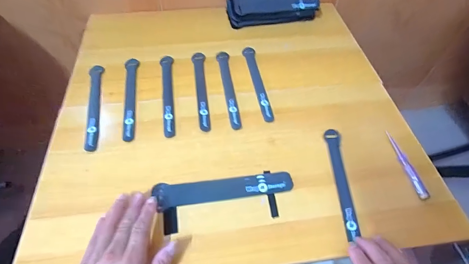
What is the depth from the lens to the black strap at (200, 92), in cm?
52.1
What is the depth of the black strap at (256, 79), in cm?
53.4
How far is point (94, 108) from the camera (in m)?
0.485
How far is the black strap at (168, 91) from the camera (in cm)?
51.2
